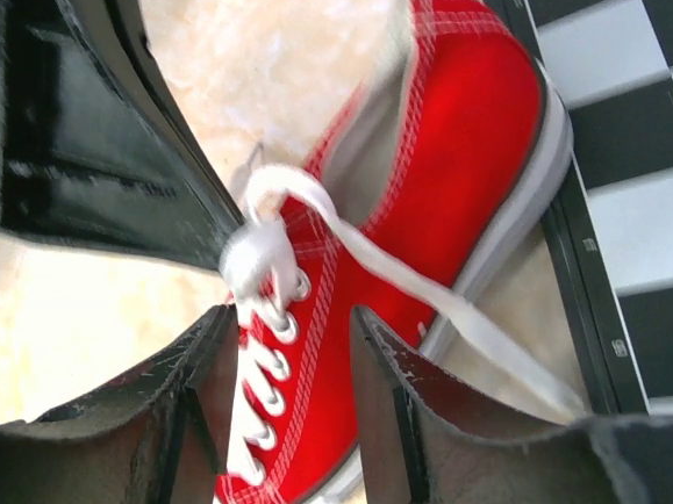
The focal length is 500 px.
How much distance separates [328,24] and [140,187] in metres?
0.177

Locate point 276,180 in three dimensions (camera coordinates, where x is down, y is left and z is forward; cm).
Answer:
(-2.2, 1.9, 15.6)

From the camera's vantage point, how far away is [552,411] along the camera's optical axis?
19.0 cm

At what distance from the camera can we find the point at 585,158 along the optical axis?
0.185m

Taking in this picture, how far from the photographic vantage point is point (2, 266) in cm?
36.5

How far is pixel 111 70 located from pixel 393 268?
102 mm

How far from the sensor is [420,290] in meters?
0.166

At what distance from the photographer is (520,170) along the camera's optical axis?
0.166 m

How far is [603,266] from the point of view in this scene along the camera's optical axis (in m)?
0.176

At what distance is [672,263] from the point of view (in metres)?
0.168

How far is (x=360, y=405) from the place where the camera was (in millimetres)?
124

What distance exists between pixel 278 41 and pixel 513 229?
188mm

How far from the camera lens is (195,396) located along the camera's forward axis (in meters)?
0.091

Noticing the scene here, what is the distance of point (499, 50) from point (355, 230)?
0.232 ft

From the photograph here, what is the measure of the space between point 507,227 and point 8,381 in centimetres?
34.1

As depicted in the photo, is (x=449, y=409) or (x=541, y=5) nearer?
(x=449, y=409)

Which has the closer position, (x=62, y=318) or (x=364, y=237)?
(x=364, y=237)

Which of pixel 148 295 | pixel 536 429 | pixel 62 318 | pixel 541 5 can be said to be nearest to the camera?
pixel 536 429

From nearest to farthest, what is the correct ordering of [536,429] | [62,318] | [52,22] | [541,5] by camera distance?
[536,429]
[52,22]
[541,5]
[62,318]

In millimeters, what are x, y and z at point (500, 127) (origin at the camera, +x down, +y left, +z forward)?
(-39, -51, 161)

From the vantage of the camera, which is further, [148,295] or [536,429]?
[148,295]

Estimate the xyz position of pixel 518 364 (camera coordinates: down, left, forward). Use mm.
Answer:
(42, -68, 192)

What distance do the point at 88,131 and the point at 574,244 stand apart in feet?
0.538
